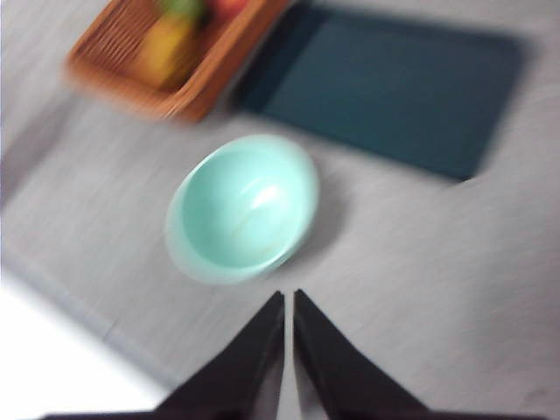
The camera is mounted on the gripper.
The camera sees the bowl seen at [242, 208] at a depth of 15 in.
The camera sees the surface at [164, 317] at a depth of 14 in.
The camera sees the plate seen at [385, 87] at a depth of 16 in.
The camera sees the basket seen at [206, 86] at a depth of 16 in.
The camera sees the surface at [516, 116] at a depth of 14 in.
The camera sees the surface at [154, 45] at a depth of 18 in.
